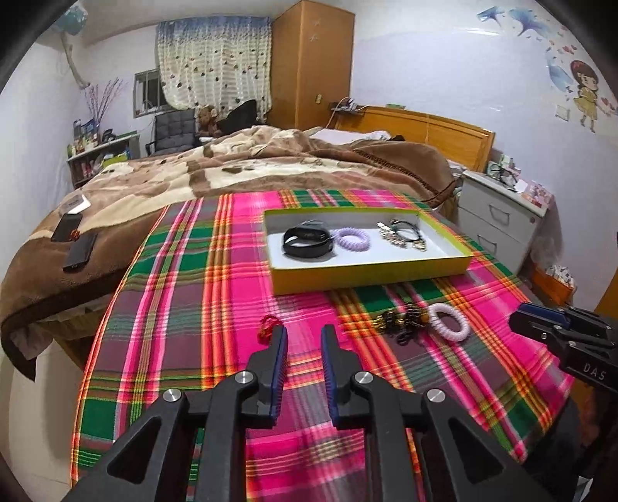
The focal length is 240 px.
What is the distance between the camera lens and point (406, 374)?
171mm

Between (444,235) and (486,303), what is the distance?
0.448 ft

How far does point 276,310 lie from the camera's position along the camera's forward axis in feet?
0.737

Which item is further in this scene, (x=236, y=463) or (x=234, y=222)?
(x=234, y=222)

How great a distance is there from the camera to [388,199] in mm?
519

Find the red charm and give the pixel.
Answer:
(266, 326)

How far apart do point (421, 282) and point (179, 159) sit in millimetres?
1277

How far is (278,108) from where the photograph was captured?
2010 millimetres

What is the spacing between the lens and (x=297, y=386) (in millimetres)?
163

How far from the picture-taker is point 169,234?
0.328 meters

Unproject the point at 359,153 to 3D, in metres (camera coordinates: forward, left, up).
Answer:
(1.058, -0.264, 0.582)

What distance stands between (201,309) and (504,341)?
13.13 inches

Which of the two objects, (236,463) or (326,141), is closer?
(236,463)

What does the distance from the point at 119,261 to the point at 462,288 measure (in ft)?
2.036

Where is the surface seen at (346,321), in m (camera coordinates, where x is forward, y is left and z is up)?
(0.219, -0.038, -0.048)

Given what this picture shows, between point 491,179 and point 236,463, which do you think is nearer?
point 236,463

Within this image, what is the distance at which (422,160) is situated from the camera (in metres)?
0.871

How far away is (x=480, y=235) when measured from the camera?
0.801 m
